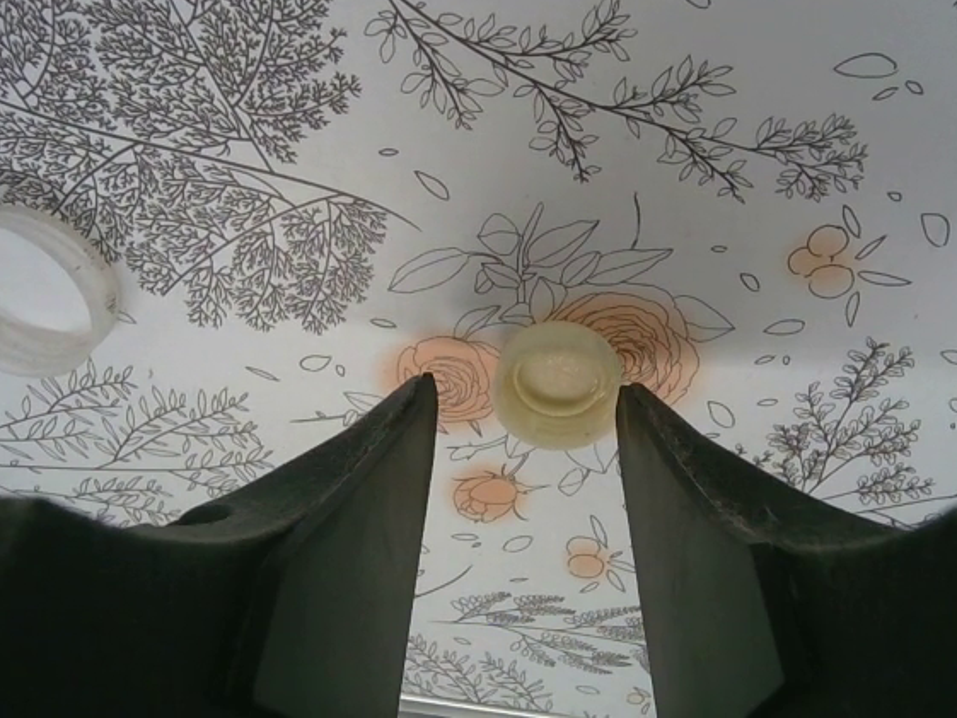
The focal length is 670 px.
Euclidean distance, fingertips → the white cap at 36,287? Approx. 12.0 cm
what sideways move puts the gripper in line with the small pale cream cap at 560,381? 0.8 cm to the right
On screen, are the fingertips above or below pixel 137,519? Above
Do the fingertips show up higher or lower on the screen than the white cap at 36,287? Lower
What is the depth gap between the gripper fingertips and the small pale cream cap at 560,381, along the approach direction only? Approx. 0.5 cm
